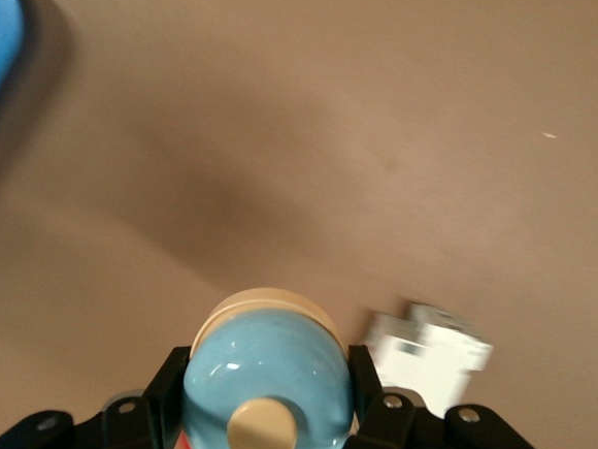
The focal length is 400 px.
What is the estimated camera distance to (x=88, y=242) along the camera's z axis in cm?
29.1

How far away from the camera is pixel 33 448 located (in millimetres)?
95

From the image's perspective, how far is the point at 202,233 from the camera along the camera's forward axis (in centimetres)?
28.8

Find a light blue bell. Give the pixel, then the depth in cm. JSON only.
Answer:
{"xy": [268, 376], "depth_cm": 12.0}

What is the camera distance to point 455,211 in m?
0.280

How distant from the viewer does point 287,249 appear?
11.39 inches

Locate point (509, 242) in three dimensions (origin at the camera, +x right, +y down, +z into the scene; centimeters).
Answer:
(15.1, 1.3, 28.5)

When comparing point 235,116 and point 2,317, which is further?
point 2,317

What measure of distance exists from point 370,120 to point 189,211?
0.141 metres

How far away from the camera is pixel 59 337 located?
1.016ft

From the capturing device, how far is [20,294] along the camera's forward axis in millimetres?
302

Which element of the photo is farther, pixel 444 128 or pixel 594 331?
pixel 594 331

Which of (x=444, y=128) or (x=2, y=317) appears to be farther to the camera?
(x=2, y=317)

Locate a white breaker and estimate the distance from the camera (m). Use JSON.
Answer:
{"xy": [428, 355], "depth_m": 0.268}

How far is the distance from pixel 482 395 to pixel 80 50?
38.5 centimetres

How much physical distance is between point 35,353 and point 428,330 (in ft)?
0.984

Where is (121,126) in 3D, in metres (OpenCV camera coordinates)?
(-0.122, -0.067, 0.271)

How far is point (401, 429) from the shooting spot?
101 millimetres

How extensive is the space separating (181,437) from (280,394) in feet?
0.849
